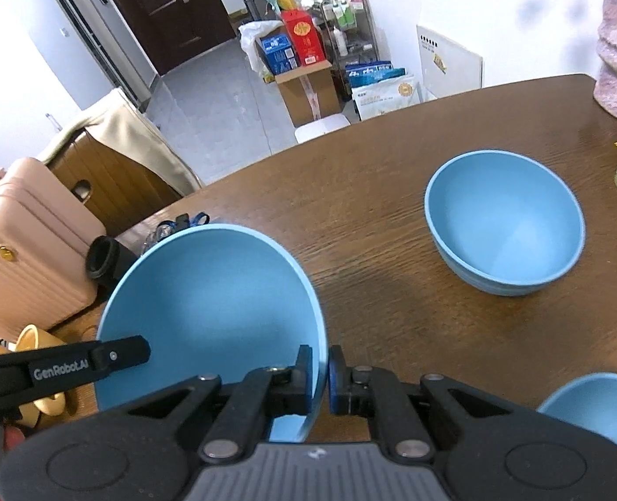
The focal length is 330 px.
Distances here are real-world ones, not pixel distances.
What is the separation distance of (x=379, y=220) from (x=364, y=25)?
172.9cm

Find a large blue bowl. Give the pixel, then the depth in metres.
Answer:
[212, 293], 0.197 metres

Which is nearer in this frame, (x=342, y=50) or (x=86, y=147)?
(x=86, y=147)

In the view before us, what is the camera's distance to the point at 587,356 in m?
0.208

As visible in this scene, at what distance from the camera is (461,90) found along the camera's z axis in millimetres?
1042

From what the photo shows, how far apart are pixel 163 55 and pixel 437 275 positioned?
192.84 inches

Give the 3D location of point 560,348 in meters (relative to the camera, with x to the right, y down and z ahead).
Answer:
(0.232, 0.085, 0.223)

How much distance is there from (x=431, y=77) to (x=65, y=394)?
158.1cm

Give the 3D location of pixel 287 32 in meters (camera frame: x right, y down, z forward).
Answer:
(-0.122, -1.180, 1.470)

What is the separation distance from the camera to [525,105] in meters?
0.412

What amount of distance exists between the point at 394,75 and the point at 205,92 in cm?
207.0

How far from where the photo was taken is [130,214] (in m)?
0.627

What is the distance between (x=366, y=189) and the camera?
39.5cm

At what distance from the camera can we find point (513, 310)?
0.851ft

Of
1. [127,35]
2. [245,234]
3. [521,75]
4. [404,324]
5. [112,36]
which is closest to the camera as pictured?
[245,234]

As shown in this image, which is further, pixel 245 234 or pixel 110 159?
pixel 110 159

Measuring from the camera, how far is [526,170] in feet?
0.874

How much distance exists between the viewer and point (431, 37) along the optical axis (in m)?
1.028
